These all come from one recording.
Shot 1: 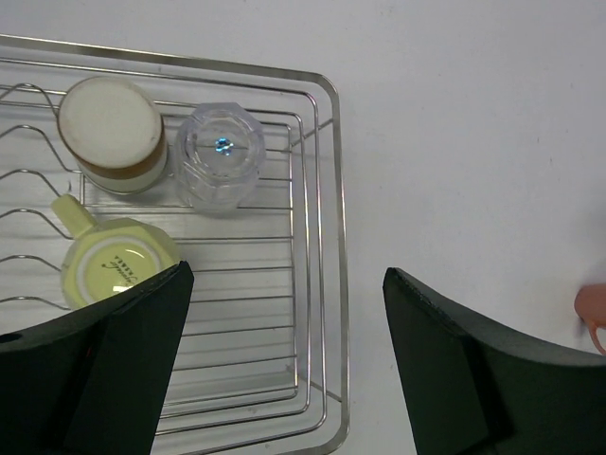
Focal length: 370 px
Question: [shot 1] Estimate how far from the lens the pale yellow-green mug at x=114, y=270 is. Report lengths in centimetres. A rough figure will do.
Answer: 22

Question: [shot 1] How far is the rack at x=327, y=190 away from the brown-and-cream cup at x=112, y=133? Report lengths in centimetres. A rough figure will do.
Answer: 23

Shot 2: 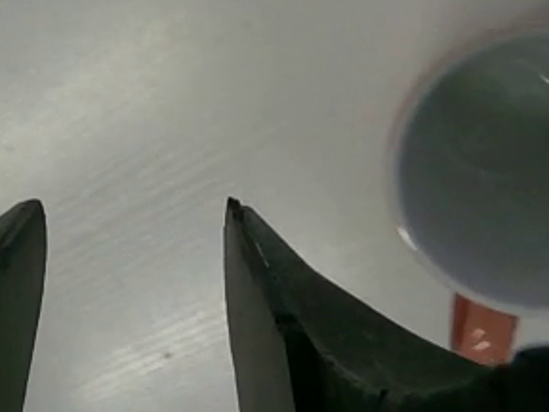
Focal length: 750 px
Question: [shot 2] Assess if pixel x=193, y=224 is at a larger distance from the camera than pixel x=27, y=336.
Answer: Yes

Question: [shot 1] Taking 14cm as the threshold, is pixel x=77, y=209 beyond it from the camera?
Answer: Yes

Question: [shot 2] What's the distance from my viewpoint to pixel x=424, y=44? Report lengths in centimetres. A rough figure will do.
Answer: 31

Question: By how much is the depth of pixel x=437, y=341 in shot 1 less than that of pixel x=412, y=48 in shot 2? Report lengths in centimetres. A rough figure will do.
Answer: 22

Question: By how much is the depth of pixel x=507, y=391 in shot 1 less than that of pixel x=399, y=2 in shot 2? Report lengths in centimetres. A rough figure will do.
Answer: 24

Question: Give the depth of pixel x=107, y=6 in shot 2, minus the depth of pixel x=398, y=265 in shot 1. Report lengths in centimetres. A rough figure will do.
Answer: -12

